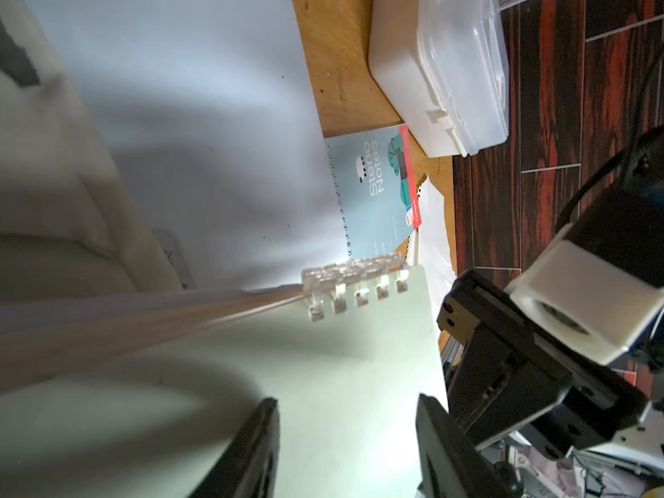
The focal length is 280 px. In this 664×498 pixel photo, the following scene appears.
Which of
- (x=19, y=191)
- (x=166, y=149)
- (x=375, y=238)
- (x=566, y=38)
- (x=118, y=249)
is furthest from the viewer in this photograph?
(x=566, y=38)

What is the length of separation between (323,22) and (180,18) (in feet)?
0.53

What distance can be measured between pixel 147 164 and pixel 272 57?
129mm

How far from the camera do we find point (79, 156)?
0.406 ft

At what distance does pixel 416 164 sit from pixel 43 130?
1.542ft

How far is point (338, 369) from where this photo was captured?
0.374ft

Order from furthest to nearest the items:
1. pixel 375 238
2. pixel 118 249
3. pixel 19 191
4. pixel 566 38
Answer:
pixel 566 38 → pixel 375 238 → pixel 118 249 → pixel 19 191

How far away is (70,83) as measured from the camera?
0.401ft

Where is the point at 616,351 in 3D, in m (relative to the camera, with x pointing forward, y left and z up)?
(0.081, -0.087, -0.029)

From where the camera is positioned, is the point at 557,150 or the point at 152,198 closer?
the point at 152,198

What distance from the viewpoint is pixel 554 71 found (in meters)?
0.58

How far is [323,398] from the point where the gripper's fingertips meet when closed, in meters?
0.02

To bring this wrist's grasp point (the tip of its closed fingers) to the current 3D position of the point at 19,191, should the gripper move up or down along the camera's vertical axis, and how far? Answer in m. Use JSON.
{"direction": "up", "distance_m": 0.071}

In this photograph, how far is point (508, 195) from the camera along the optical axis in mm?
677

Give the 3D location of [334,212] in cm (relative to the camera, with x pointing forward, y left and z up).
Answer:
(29.0, -0.4, 3.5)

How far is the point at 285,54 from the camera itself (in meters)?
0.23

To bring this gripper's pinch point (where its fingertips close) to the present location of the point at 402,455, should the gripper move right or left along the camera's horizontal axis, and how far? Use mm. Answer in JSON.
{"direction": "right", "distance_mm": 31}

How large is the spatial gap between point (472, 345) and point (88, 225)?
20.2cm

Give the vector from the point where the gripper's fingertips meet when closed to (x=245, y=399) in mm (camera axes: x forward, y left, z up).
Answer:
(3, 33, 2)

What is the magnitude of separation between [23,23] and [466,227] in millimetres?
798

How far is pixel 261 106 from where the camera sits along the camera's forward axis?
0.690ft

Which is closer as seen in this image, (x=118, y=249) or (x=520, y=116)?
(x=118, y=249)

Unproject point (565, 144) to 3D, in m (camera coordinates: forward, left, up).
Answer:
(0.598, -0.515, 0.216)

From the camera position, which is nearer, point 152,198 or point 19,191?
point 19,191

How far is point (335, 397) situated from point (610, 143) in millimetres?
772

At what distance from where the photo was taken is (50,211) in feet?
0.39

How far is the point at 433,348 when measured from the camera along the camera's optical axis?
0.455 ft
